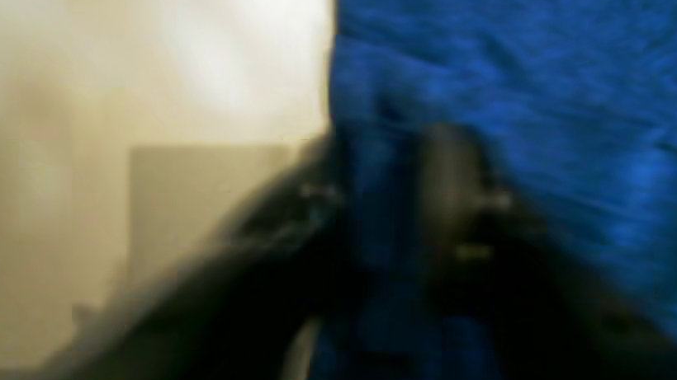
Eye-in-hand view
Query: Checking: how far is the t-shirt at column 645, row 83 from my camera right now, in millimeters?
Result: Approximately 107 millimeters.
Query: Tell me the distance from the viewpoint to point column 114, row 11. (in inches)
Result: I'd say 5.0 inches.
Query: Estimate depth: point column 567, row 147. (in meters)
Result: I'd say 0.108 meters.
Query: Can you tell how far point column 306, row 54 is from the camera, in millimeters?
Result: 119 millimeters or so.
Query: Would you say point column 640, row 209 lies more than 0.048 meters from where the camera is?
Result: Yes.
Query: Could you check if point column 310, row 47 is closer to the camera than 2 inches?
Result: No.
